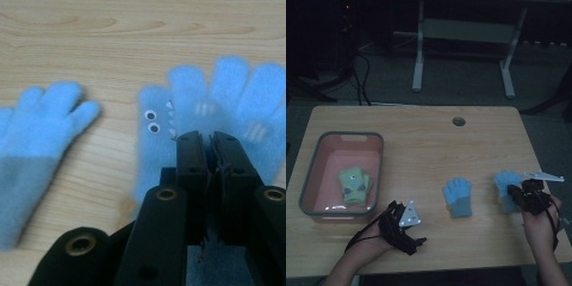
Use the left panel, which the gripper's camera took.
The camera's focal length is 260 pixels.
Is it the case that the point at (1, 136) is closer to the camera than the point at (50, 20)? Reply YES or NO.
YES
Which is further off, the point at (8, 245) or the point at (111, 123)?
The point at (111, 123)
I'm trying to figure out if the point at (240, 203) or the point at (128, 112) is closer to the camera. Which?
The point at (240, 203)
